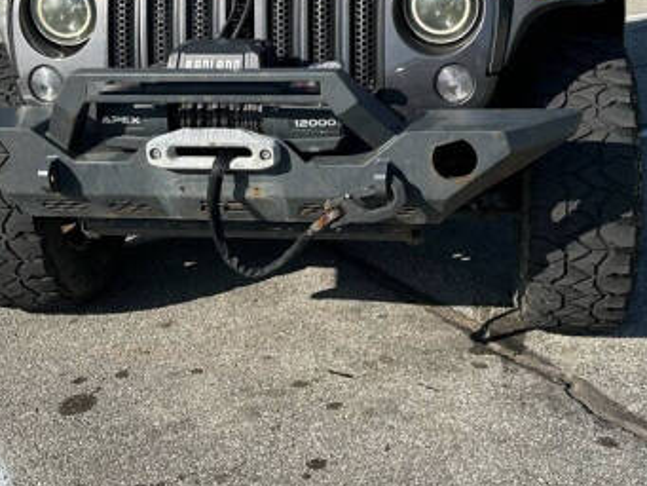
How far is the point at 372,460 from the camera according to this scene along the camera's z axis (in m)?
2.83

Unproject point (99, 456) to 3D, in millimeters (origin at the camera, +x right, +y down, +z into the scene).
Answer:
(-576, 546, 2919)

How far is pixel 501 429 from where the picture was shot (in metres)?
2.95

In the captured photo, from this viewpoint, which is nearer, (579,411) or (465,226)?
(579,411)

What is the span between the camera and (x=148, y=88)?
9.47ft

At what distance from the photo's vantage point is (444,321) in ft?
12.0

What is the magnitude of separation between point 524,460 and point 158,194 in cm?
115

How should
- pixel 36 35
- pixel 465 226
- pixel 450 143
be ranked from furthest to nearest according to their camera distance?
pixel 465 226
pixel 36 35
pixel 450 143

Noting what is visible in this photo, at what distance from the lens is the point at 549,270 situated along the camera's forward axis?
3.22m

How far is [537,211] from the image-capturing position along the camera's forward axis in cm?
314

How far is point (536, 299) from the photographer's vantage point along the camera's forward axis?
329 cm

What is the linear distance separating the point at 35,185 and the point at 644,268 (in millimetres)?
2216

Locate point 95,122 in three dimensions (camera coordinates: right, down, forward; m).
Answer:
(-0.62, -0.33, 2.98)

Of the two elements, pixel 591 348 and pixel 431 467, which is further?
pixel 591 348

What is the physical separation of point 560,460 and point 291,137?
106 cm

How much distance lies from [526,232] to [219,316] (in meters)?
1.13

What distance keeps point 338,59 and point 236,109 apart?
31 centimetres

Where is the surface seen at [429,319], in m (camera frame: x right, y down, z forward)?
(0.35, 0.25, 3.67)

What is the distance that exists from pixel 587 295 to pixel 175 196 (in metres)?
1.24

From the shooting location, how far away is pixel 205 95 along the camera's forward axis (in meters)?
2.85

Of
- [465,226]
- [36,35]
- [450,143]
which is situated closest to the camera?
[450,143]

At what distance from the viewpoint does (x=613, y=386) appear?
3.15m

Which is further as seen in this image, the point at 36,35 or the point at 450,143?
the point at 36,35
